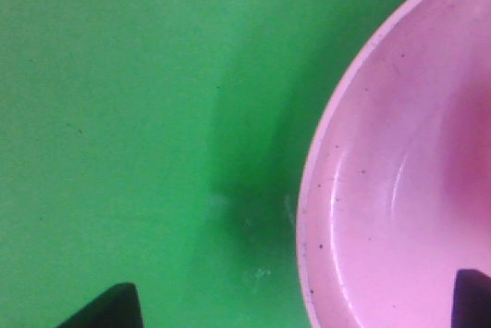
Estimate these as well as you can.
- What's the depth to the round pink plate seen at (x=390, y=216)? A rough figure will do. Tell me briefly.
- 19 cm from the camera.
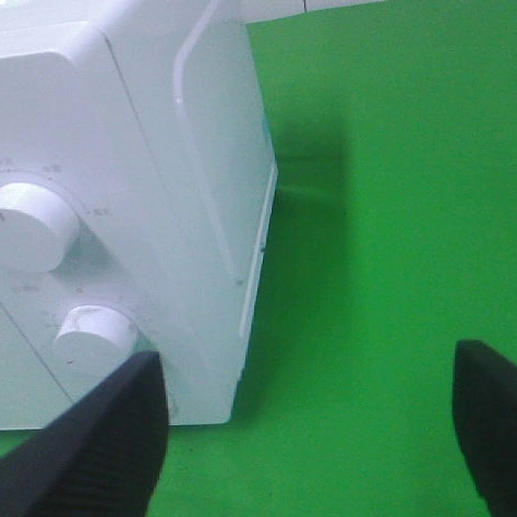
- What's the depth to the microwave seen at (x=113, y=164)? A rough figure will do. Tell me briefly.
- 21 cm from the camera.
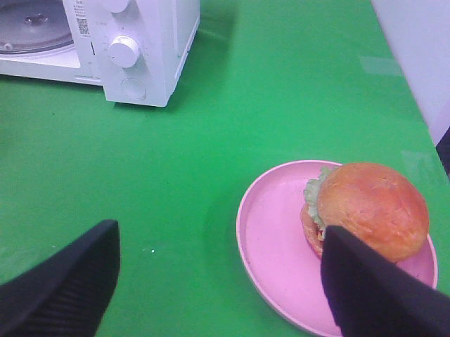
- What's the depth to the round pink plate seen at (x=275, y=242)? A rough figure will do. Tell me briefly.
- 38 cm from the camera.
